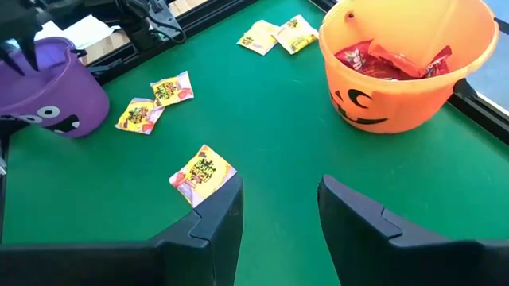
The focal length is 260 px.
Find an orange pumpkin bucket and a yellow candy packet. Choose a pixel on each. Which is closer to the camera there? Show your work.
Orange pumpkin bucket: pixel (386, 106), depth ≈ 29.4 cm
Yellow candy packet: pixel (207, 171), depth ≈ 40.2 cm
Depths: 29.4 < 40.2
Closer: orange pumpkin bucket
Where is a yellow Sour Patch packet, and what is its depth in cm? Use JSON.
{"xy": [257, 40], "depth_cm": 53.5}
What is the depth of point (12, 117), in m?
0.541
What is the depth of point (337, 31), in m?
0.350
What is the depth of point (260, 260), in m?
0.326
